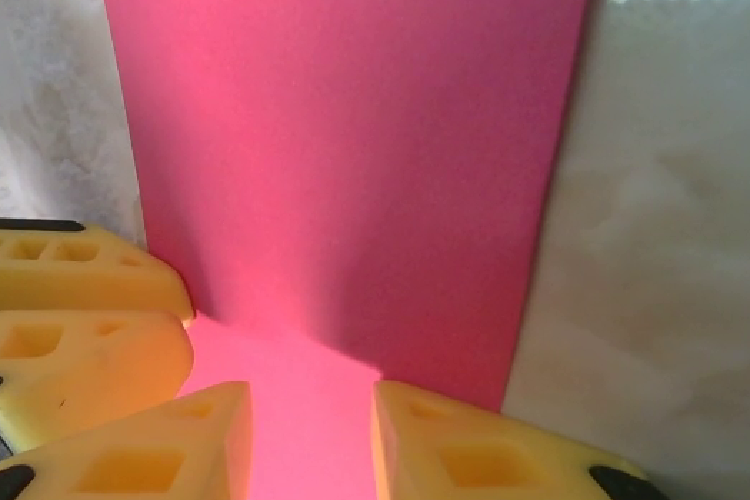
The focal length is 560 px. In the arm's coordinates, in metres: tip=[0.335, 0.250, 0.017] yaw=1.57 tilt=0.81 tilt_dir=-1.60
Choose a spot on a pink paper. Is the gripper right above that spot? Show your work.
Pink paper: at (346, 22)
Where the gripper would land: (347, 383)
Gap right in the picture ≈ 0.000 m
Gap up in the picture ≈ 0.061 m
Picture right, in the arm's axes = (cos(yaw), sin(yaw)) = (cos(1.57), sin(1.57)) = (0.001, 1.000)
Picture up, in the arm's axes = (-sin(yaw), cos(yaw)) = (-1.000, 0.001)
Move = gap right × picture right + gap up × picture up = 0.000 × (0.001, 1.000) + 0.061 × (-1.000, 0.001) = (-0.061, 0.000) m
New position = tip + move = (0.335, 0.250) + (-0.061, 0.000) = (0.274, 0.250) m
Distance to move = √((-0.061)² + 0.000²) = 0.061 m
Lined up (within 0.02 m)? 0.061 ≥ 0.02, so no
